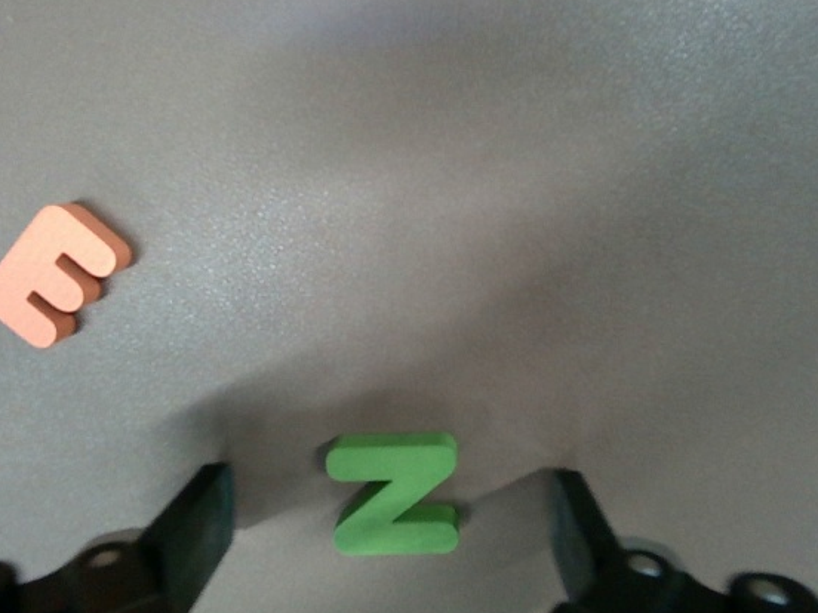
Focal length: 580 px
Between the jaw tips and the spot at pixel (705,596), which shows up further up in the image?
the jaw tips
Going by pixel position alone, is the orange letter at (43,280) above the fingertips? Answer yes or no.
yes
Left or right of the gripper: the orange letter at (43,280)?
left
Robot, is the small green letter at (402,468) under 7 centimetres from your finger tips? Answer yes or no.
yes
